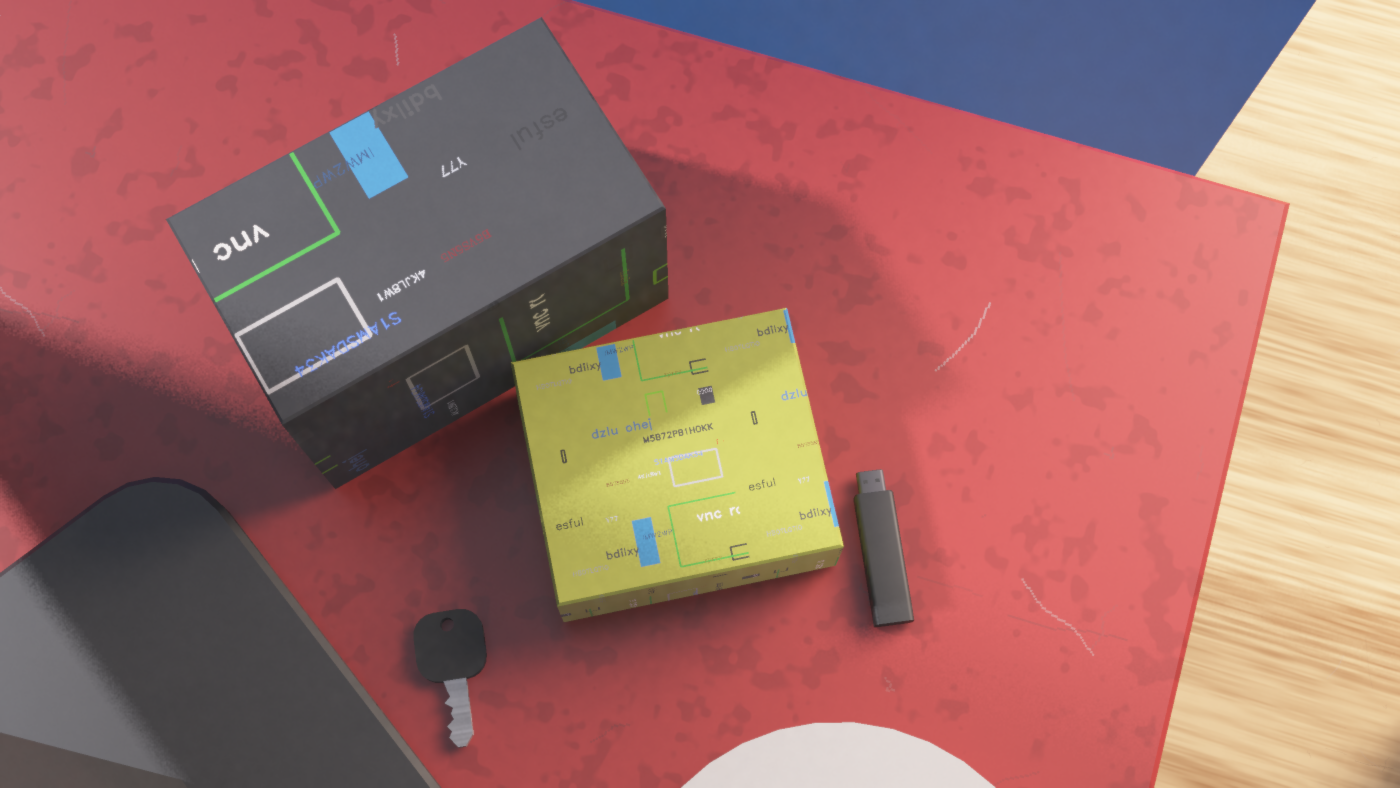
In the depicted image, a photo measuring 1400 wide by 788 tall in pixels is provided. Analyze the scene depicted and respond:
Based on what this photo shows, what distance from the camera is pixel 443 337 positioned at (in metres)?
0.475

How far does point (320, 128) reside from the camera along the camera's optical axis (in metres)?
0.569

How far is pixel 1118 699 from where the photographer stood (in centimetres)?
52.1

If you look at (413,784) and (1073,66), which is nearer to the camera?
(413,784)

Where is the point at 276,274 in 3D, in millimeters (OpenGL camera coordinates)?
(-112, 32, -476)

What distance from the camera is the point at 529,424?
512mm

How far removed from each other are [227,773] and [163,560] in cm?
6.5

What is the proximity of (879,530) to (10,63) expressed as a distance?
1.031 feet

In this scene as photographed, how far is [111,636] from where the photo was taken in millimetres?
514

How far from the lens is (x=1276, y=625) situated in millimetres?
1195

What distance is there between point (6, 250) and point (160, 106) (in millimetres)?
66

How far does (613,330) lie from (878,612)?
118 mm

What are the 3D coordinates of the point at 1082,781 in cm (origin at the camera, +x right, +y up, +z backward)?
(11.0, -11.1, -51.5)

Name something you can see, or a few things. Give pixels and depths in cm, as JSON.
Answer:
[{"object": "box", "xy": [676, 464], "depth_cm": 50.9}]

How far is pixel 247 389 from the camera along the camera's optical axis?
545 millimetres

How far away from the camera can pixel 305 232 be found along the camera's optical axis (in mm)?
479

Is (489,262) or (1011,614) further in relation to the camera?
(1011,614)

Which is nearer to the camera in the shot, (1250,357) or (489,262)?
(489,262)
